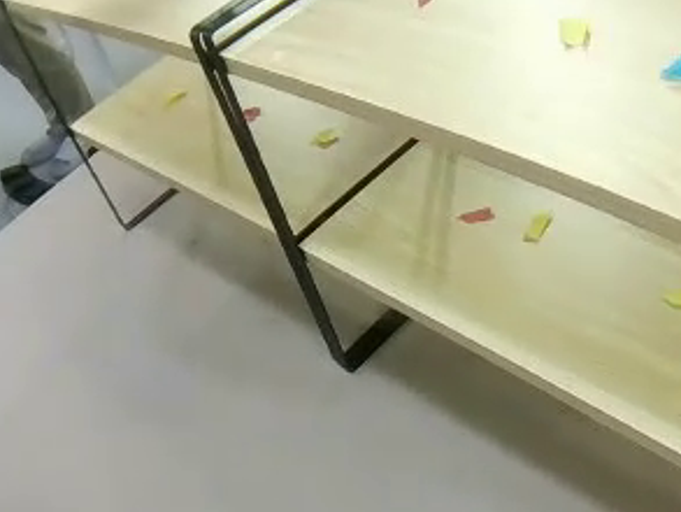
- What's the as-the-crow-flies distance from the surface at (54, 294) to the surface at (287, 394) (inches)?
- 15.0 inches
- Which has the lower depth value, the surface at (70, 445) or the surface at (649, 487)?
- the surface at (649, 487)
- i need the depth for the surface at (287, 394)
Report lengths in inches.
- 30.8 inches
